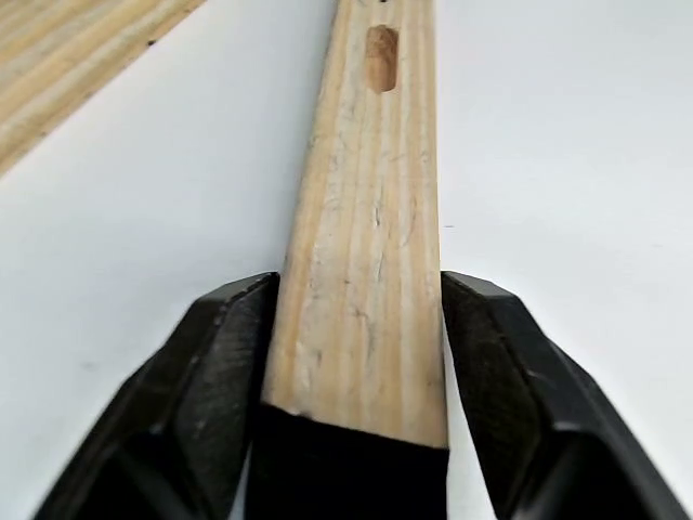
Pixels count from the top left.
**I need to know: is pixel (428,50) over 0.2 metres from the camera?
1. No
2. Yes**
1.

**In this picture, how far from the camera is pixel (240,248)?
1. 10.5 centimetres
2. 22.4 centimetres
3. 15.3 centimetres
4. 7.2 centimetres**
1.

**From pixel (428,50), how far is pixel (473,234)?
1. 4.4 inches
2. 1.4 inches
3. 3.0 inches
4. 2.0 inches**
3.

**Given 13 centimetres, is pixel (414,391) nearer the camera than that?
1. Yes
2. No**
1.

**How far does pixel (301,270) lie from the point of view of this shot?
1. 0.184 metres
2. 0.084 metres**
2.

